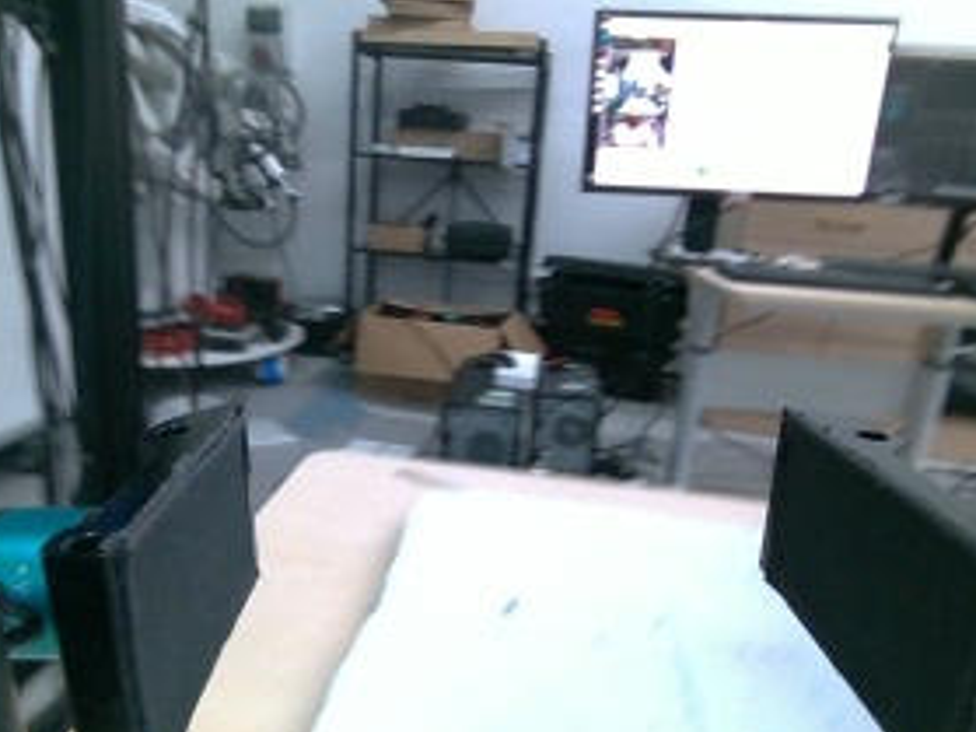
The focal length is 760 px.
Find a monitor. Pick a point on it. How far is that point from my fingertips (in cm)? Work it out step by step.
Where the fingertips would meet: at (502, 467), depth ≈ 11.4 cm
Monitor: at (732, 103), depth ≈ 159.3 cm
Ahead = object depth − fingertip depth = 159.3 − 11.4 = 147.9 cm
Right of the fingertips ≈ 61.2 cm
Down from the fingertips ≈ -66.8 cm
Total distance = √(ahead² + right² + down²) = √(147.9² + 61.2² + (-66.8)²) = 173.4 cm
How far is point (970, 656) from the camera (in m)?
0.070
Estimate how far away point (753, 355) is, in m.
1.835
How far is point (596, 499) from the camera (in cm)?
49.8
